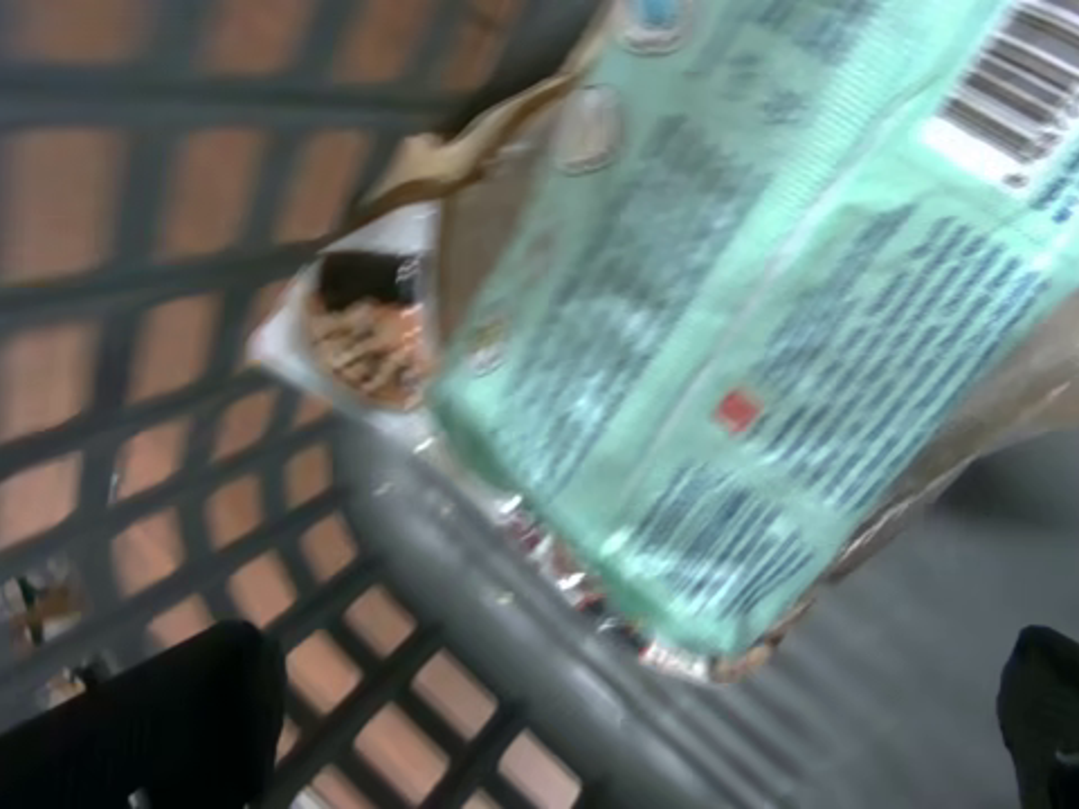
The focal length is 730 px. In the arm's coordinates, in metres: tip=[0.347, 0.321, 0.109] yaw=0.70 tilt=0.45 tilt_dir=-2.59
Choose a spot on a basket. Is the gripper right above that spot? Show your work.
Basket: pixel (127, 338)
Where the gripper would land: (685, 562)
Error right in the picture ≈ -0.102 m
Error up in the picture ≈ 0.027 m
Picture right, in the arm's axes = (cos(yaw), sin(yaw)) = (cos(0.70), sin(0.70)) = (0.765, 0.644)
Picture up, in the arm's axes = (-sin(yaw), cos(yaw)) = (-0.644, 0.765)
Move = error right × picture right + error up × picture up = -0.102 × (0.765, 0.644) + 0.027 × (-0.644, 0.765) = (-0.095, -0.045) m
Goal = tip + move = (0.347, 0.321) + (-0.095, -0.045) = (0.252, 0.276) m
Length of the move = √((-0.095)² + (-0.045)²) = 0.105 m
Lined up (within 0.02 m)? 0.105 ≥ 0.02, so no
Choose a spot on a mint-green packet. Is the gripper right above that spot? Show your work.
Mint-green packet: pixel (803, 293)
Where the gripper would land: (685, 562)
Error right in the picture ≈ 0.013 m
Error up in the picture ≈ 0.043 m
Picture right, in the arm's axes = (cos(yaw), sin(yaw)) = (cos(0.70), sin(0.70)) = (0.765, 0.644)
Picture up, in the arm's axes = (-sin(yaw), cos(yaw)) = (-0.644, 0.765)
Move = error right × picture right + error up × picture up = 0.013 × (0.765, 0.644) + 0.043 × (-0.644, 0.765) = (-0.018, 0.041) m
Goal = tip + move = (0.347, 0.321) + (-0.018, 0.041) = (0.329, 0.362) m
Length of the move = √((-0.018)² + 0.041²) = 0.045 m
Lined up (within 0.02 m)? 0.045 ≥ 0.02, so no
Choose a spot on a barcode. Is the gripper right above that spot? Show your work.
Barcode: pixel (1059, 82)
Where the gripper would land: (685, 562)
Error right in the picture ≈ 0.039 m
Error up in the picture ≈ 0.071 m
Picture right, in the arm's axes = (cos(yaw), sin(yaw)) = (cos(0.70), sin(0.70)) = (0.765, 0.644)
Picture up, in the arm's axes = (-sin(yaw), cos(yaw)) = (-0.644, 0.765)
Move = error right × picture right + error up × picture up = 0.039 × (0.765, 0.644) + 0.071 × (-0.644, 0.765) = (-0.016, 0.079) m
Goal = tip + move = (0.347, 0.321) + (-0.016, 0.079) = (0.331, 0.400) m
Length of the move = √((-0.016)² + 0.079²) = 0.081 m
Lined up (within 0.02 m)? 0.081 ≥ 0.02, so no
